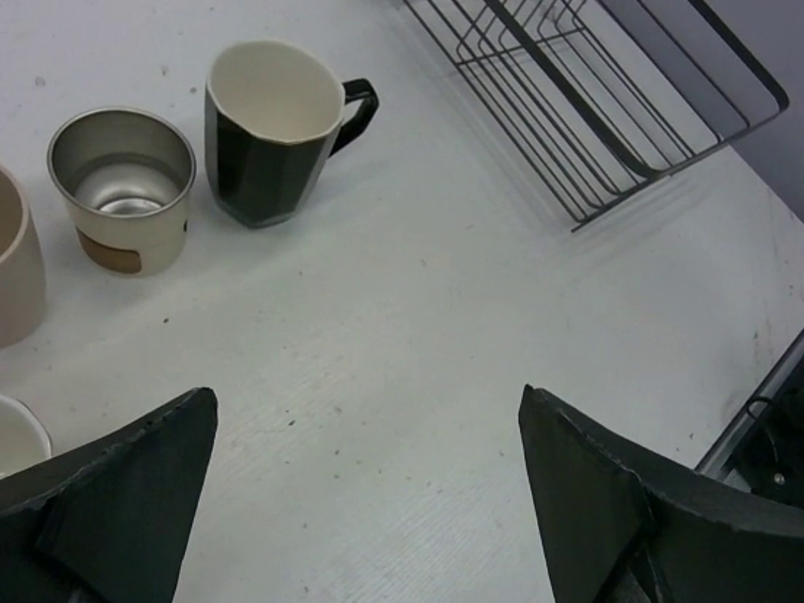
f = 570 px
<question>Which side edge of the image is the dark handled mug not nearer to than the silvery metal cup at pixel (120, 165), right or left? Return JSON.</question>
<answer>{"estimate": "left"}</answer>
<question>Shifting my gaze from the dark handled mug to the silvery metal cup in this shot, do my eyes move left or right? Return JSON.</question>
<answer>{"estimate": "left"}</answer>
